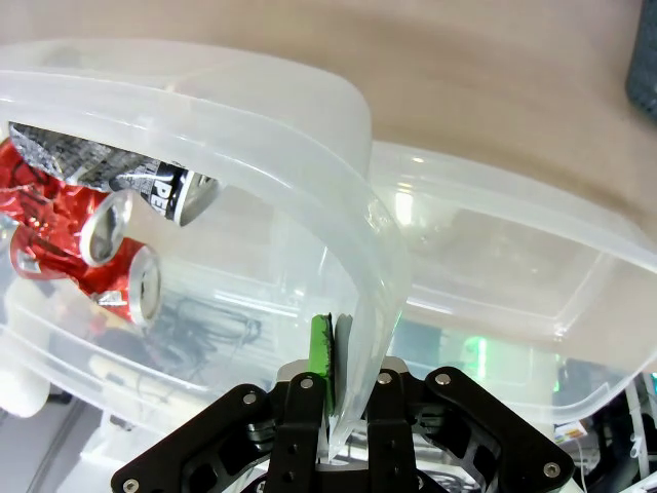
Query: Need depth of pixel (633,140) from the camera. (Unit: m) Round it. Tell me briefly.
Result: 0.22 metres or so.
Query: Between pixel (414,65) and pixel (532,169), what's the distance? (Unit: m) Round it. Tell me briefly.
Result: Somewhere around 0.12 metres.
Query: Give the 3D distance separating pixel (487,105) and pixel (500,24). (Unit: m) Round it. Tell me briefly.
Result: 0.06 metres or so.
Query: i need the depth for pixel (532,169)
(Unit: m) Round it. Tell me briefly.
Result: The camera is 0.26 metres from pixel (532,169).
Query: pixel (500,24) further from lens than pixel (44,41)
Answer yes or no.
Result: no
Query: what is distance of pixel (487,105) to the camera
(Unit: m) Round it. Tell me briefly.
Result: The camera is 0.24 metres from pixel (487,105).
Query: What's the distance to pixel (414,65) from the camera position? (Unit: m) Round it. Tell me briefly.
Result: Its depth is about 0.23 metres.
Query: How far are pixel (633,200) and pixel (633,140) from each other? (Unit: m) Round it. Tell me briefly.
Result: About 0.06 metres.
